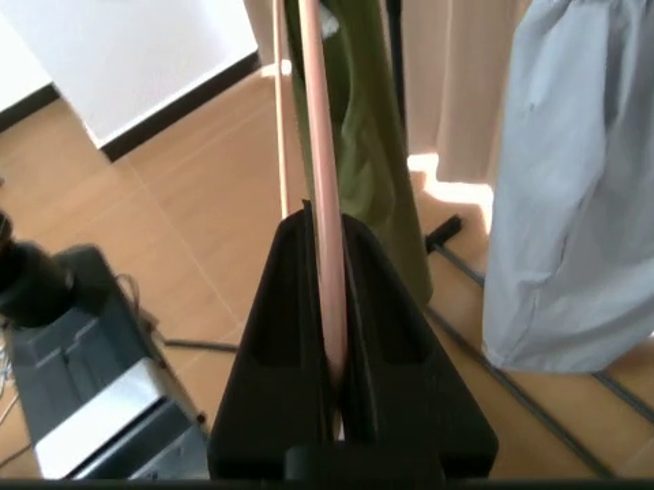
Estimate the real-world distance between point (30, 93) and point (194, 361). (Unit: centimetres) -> roughly 210.9 centimetres
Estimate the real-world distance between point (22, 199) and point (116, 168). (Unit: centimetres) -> roughly 54.1 centimetres
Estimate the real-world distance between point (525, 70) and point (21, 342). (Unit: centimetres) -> roughly 57.0 centimetres
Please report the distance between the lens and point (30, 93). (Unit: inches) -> It's 95.4 inches away.
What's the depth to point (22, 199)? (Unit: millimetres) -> Estimated at 2051 millimetres.
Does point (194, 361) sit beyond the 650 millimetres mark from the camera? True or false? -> true
